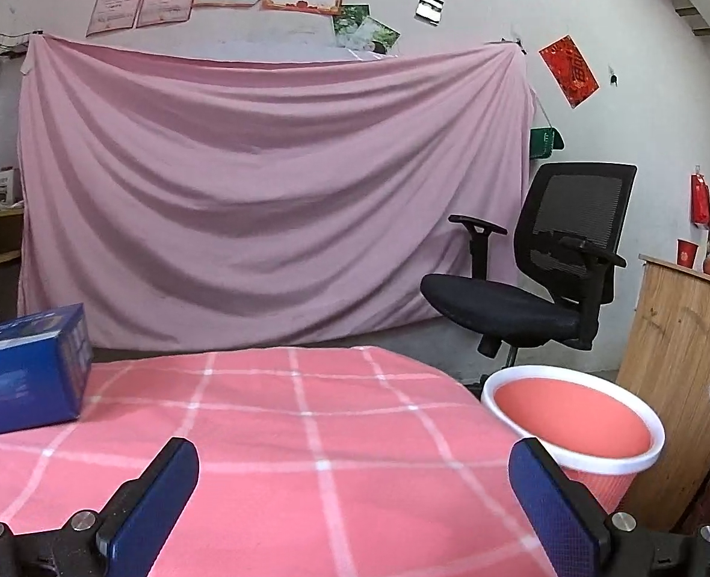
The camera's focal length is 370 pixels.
Between pixel (353, 461) and pixel (411, 190), the lens is nearest to pixel (353, 461).
The estimated depth of pixel (407, 527) from the camera is 176mm.
The estimated distance from pixel (271, 411) to pixel (412, 165) is 1081mm.
